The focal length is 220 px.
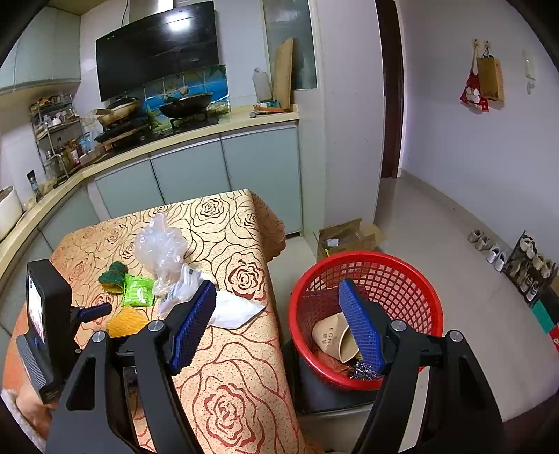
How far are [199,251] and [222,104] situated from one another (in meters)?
1.309

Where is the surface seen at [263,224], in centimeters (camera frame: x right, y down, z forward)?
(-3.8, -1.3, 58.5)

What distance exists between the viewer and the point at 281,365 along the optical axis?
187 mm

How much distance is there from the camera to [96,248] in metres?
0.377

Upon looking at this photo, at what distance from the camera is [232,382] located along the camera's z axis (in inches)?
6.77

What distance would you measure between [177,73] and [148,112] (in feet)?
1.164

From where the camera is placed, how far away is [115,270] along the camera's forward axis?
27.8cm

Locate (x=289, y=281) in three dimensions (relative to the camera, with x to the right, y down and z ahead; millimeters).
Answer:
(63, 279, 1128)

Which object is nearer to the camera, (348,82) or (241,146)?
(348,82)

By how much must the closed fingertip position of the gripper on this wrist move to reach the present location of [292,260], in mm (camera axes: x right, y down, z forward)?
(84, 145, 1128)

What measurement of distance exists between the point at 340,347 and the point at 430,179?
2.071 metres

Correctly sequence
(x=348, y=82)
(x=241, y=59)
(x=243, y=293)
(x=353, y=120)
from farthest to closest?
(x=241, y=59)
(x=353, y=120)
(x=348, y=82)
(x=243, y=293)

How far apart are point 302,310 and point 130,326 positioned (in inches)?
9.10

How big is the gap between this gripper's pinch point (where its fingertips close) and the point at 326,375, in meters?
0.127

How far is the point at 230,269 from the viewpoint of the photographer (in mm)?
304

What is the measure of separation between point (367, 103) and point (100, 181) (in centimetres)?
132.3

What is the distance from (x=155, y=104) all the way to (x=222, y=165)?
805 millimetres

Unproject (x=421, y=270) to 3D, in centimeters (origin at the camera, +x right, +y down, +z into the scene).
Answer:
(84.6, 24.2, 105.0)

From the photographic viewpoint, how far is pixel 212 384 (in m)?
0.170

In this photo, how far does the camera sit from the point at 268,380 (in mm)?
173

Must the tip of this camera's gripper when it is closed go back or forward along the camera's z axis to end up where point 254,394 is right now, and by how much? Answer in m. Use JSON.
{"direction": "forward", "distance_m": 0.032}

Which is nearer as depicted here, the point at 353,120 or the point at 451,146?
the point at 353,120

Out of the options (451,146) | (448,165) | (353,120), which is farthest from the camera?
(448,165)

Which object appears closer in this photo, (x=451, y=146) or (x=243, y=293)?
(x=243, y=293)

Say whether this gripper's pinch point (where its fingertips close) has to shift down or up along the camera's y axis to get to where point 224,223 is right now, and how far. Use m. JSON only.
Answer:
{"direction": "up", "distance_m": 0.048}

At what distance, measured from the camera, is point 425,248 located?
1181mm

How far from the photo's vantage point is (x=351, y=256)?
31.1 centimetres
